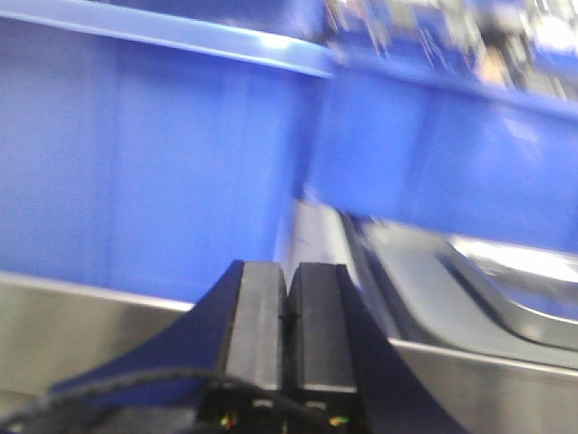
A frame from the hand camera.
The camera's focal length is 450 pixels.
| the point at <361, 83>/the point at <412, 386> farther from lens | point at <361, 83> |
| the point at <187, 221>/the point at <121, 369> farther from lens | point at <187, 221> |
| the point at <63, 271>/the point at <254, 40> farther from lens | point at <63, 271> |
